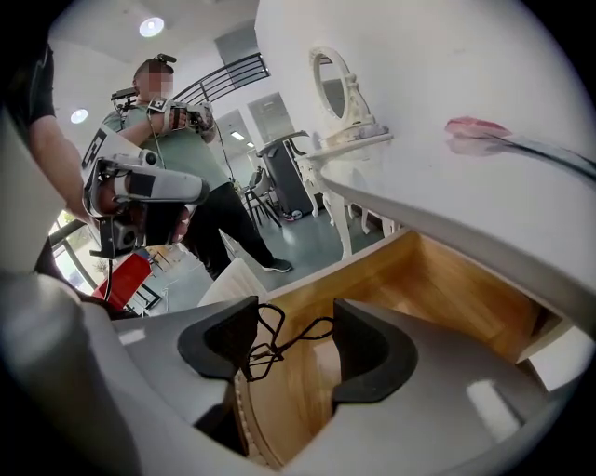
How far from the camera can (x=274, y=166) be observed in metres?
1.619

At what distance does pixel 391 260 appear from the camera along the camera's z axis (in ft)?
0.668

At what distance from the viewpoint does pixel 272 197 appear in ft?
7.098

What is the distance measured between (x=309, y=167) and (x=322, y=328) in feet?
2.985

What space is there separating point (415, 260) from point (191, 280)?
7.485 ft

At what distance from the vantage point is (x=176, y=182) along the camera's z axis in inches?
3.74

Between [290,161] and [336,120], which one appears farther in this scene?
[290,161]

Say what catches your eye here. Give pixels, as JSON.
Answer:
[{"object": "open drawer", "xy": [466, 289]}]

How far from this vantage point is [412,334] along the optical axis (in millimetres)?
40

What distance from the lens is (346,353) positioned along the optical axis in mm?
70

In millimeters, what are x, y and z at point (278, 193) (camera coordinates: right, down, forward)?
(-239, -535, 1835)

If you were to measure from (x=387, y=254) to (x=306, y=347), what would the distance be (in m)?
0.199

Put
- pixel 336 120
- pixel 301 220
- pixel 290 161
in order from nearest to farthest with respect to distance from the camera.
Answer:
pixel 336 120 < pixel 290 161 < pixel 301 220

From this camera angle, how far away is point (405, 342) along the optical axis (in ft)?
0.122

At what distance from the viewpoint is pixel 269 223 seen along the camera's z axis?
7.034 feet

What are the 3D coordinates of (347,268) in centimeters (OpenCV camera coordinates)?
(7.3, 4.9, 19.0)

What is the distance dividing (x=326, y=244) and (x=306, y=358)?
111.5 centimetres

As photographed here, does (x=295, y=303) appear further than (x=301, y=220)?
No
